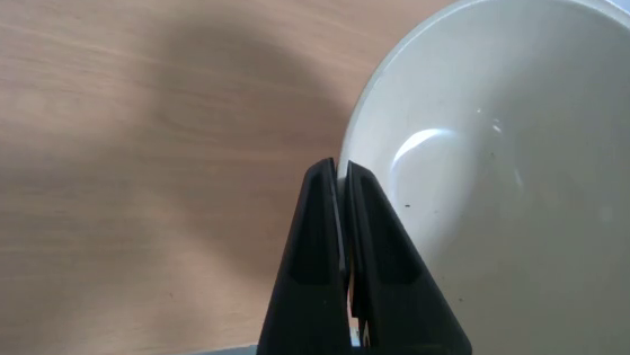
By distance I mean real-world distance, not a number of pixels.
**What is the direct line distance between point 23,197 and point 17,98?**
Roughly 1.7 in

**Along the viewing direction, how far away is point 23,197?**
Roughly 5.0 in

**Camera distance of point 154,23?**
Roughly 7.6 in

**Next, the distance between point 479,194 and point 251,124.**
Roughly 4.8 in

**what is distance of point 46,1 to the camera**
Roughly 6.6 in

**How far is point 251,124 from where the picture was taken?**
Roughly 7.6 in

**How far away from the viewer does point 479,194 sit?**
Roughly 7.3 in

**What's the z-distance of point 17,98 from the camera?**
Roughly 5.6 in

